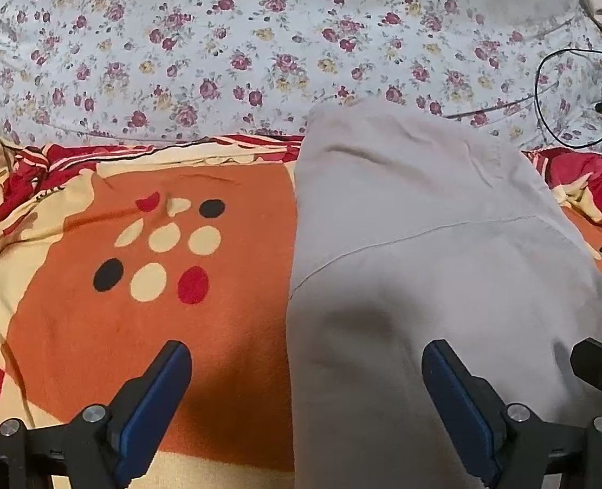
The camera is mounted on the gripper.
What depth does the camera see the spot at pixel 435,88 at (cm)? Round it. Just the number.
43

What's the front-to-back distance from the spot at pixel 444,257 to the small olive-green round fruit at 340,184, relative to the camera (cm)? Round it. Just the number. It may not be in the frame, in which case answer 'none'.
none

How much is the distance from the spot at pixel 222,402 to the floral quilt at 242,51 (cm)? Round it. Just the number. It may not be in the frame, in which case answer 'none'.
43

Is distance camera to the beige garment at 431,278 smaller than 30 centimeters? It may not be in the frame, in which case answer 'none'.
yep

